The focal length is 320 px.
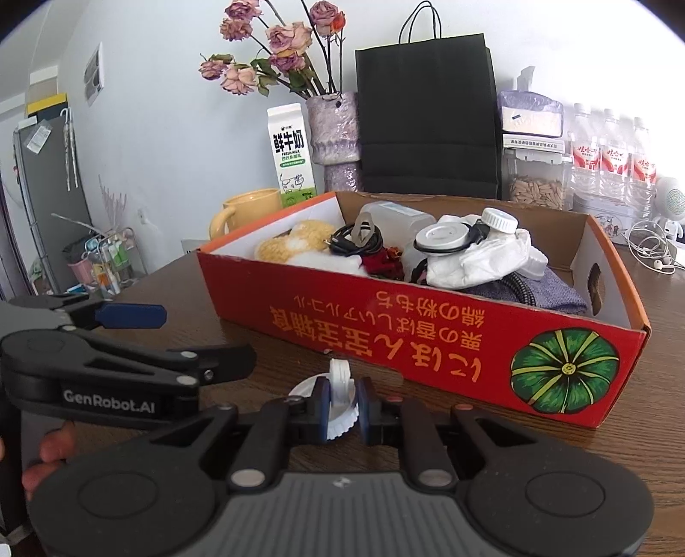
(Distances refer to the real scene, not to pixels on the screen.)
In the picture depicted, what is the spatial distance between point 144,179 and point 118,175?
37.3 cm

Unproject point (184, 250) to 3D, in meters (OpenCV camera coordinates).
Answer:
(-0.704, -0.258, 1.273)

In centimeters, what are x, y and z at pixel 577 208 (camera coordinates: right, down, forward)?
(37.2, -16.0, 38.6)

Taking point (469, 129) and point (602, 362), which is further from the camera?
point (469, 129)

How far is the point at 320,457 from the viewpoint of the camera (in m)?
0.155

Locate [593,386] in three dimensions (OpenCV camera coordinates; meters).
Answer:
(0.128, 0.039, 0.122)

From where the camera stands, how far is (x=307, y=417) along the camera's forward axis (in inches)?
3.65

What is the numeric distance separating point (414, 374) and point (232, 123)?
3.071ft

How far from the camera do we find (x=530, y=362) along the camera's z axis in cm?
13.8

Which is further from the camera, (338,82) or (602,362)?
(338,82)

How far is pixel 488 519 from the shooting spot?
0.041 meters

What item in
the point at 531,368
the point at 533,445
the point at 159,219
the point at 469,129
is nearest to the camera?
the point at 533,445

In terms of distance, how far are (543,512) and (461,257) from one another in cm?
17.4

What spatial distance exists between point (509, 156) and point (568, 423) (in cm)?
42.7

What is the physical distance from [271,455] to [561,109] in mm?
535

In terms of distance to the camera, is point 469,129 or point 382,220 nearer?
point 382,220

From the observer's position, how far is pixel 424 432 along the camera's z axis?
0.074 metres

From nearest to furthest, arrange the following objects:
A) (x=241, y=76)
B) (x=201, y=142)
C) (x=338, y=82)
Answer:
(x=241, y=76) < (x=338, y=82) < (x=201, y=142)

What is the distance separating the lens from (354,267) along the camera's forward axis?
25.6cm

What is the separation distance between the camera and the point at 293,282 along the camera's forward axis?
7.95 inches

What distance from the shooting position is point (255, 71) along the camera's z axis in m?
0.482

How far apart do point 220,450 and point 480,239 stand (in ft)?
0.643

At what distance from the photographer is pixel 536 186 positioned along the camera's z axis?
0.408m
